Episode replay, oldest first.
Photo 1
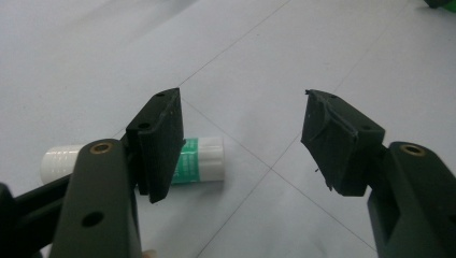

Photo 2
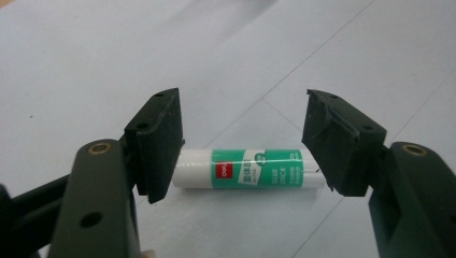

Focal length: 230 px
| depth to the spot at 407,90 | 7 inches |
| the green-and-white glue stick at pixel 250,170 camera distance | 6 inches |
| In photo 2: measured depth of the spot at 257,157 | 6 inches |
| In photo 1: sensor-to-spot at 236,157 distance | 6 inches |
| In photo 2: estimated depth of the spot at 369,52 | 8 inches |
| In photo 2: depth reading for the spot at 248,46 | 9 inches |
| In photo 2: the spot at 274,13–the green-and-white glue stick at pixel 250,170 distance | 7 inches |
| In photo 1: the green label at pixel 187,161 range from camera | 5 inches |
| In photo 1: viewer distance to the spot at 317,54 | 8 inches |
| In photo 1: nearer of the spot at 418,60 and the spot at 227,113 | the spot at 227,113 |
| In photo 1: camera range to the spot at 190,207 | 5 inches |
